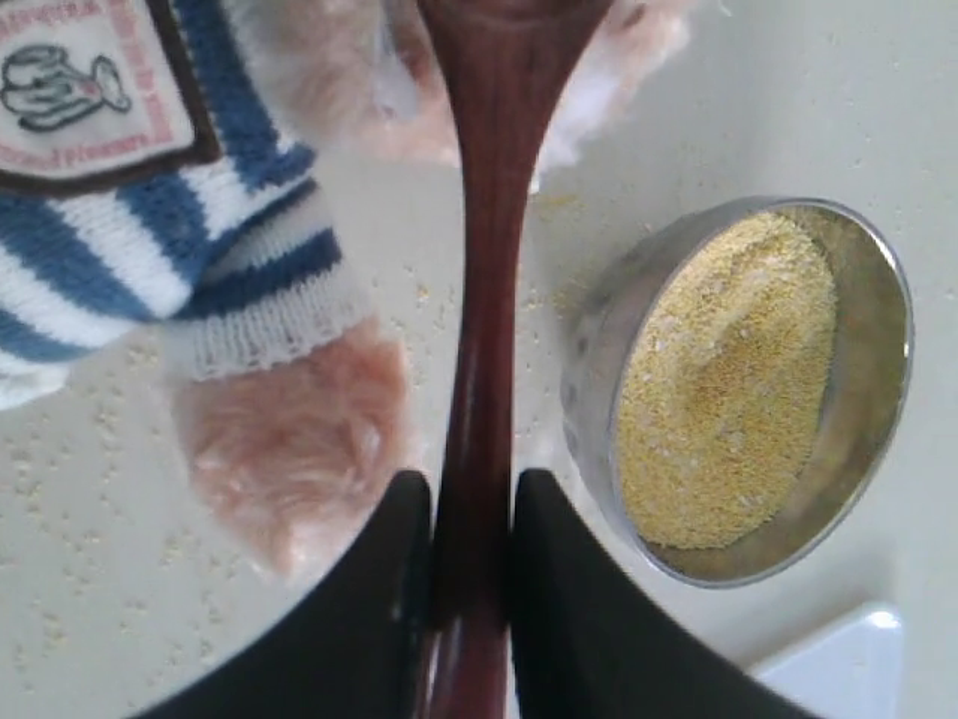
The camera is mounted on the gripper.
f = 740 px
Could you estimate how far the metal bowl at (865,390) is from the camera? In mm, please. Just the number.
285

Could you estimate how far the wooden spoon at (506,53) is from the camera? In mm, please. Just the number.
106

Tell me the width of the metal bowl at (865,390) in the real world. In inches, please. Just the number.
5.3

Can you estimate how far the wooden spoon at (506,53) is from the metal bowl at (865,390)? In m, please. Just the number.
0.239

